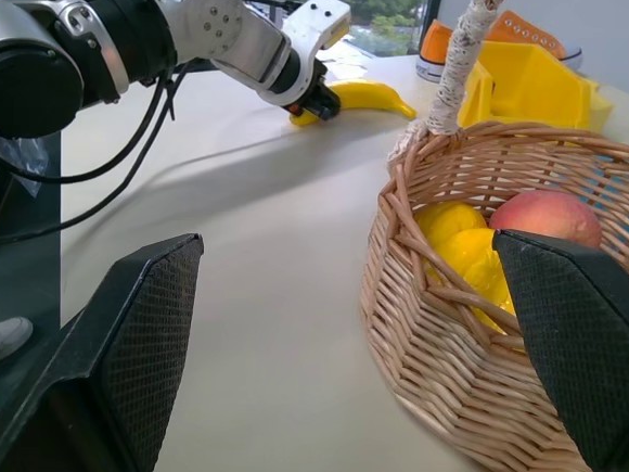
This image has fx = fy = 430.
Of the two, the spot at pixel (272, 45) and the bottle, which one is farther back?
I'd need a view that shows the bottle, and this one doesn't.

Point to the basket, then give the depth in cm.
(456, 369), 18.4 cm

